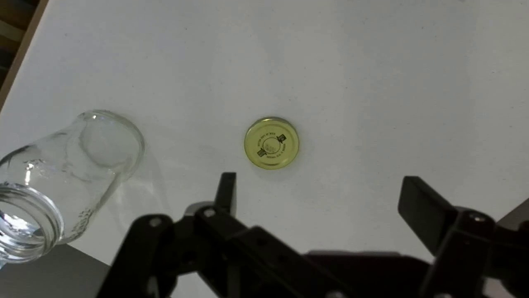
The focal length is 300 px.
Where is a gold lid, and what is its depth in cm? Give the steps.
Pixel: (270, 140)
Endpoints: (244, 143), (299, 143)
Size in the image = 299 − 244 = 55 px
True size ≈ 6.4 cm
Distance from the camera = focal length × true size ÷ size in the image = 300 × 6.4 ÷ 55 = 34.9 cm
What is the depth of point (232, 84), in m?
0.338
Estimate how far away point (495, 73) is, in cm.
33.5
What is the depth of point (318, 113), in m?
0.352
